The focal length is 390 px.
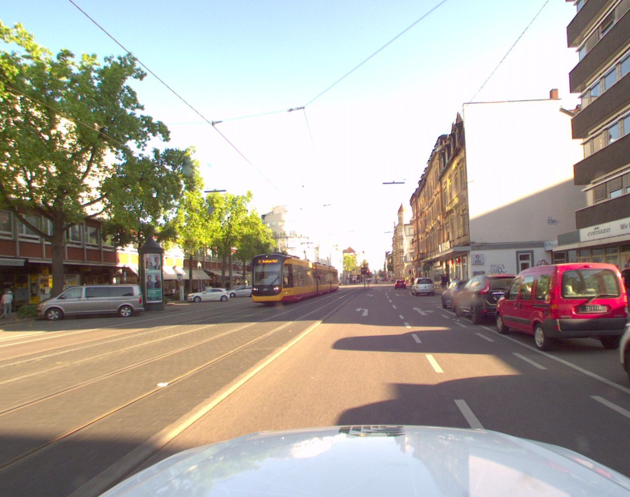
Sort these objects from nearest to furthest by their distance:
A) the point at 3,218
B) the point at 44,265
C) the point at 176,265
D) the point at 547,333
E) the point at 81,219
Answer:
the point at 547,333
the point at 81,219
the point at 3,218
the point at 44,265
the point at 176,265

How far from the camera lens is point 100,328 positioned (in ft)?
71.8

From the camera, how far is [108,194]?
1152 inches

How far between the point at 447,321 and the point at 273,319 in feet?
25.8

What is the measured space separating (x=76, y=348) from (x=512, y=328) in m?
13.2

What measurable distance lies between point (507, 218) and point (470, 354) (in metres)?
26.6

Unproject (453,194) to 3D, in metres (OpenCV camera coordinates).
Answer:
(13.69, -5.20, 37.29)

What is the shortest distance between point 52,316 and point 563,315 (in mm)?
25416

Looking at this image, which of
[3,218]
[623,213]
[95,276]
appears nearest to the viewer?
[623,213]

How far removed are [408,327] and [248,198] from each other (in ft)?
157

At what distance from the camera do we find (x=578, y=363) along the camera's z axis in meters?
6.53

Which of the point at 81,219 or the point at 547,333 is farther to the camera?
the point at 81,219

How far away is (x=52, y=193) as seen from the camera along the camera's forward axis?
2429 centimetres

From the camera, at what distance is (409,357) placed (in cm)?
797

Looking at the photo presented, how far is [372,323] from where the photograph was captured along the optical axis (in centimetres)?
1453

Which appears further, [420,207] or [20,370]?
[420,207]

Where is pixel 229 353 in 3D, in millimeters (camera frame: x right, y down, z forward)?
(-1930, 2466, 9495)

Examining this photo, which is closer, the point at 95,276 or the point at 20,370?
the point at 20,370

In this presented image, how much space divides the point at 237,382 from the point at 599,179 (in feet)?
81.3

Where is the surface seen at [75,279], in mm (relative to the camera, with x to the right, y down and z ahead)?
(-21445, 2995, 39192)

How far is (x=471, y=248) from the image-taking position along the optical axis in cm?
3116

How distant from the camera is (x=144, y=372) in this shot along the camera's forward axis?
8088 millimetres

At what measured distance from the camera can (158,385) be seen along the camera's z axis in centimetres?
675
